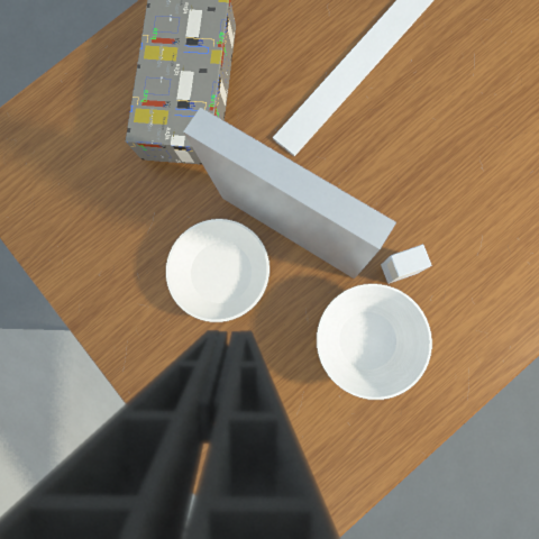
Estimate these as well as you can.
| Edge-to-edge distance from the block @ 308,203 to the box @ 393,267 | 0.6 inches |
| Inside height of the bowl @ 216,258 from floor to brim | 0.7 inches |
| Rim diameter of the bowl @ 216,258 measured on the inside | 3.6 inches |
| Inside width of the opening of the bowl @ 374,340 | 3.7 inches |
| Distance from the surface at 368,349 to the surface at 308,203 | 7.2 inches |
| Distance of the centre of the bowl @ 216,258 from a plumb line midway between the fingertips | 3.5 inches |
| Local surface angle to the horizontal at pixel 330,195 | 0 degrees |
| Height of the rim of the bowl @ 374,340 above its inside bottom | 1.5 inches |
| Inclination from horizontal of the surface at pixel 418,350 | 62 degrees |
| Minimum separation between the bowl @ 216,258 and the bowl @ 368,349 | 2.3 inches |
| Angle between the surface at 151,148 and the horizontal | 89 degrees |
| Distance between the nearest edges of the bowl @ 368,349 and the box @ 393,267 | 0.4 inches |
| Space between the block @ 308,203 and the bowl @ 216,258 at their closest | 0.6 inches |
